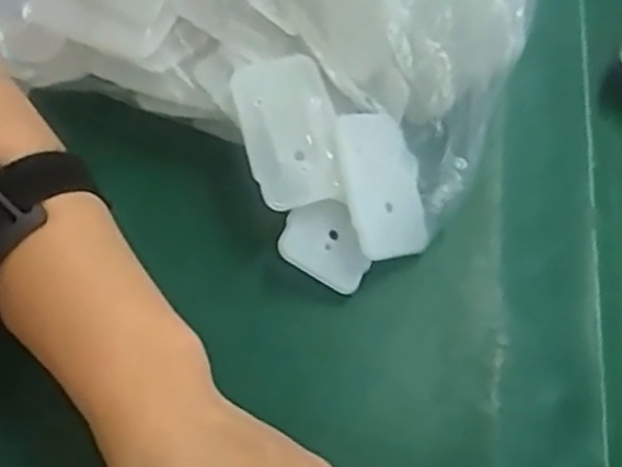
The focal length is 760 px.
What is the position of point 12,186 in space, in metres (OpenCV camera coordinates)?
(-0.114, -0.018, 0.289)

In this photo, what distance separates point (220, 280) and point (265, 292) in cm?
2.2

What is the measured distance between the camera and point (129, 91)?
361 mm

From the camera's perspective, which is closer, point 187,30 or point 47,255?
point 47,255

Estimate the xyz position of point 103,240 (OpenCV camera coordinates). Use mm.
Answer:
(-82, 3, 300)

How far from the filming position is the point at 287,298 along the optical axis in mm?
354

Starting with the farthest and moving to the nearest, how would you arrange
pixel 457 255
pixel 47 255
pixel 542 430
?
pixel 457 255
pixel 542 430
pixel 47 255

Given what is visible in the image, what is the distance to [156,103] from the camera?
0.363m

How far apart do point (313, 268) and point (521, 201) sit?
0.386 ft

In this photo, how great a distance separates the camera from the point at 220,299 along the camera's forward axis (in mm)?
349

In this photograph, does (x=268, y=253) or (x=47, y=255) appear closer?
(x=47, y=255)

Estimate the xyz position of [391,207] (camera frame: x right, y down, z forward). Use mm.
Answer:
(38, -12, 357)

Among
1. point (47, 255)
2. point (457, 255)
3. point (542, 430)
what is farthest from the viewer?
point (457, 255)

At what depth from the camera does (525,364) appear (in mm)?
350

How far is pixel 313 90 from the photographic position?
356mm

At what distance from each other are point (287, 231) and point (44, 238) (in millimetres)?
111

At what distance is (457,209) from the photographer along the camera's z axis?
369 millimetres

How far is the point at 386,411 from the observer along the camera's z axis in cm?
33.6

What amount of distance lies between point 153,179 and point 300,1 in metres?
0.114

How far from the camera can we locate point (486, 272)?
371 mm

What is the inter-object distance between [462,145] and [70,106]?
0.617 ft

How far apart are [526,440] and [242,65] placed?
0.702ft

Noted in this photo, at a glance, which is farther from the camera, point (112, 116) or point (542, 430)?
point (112, 116)
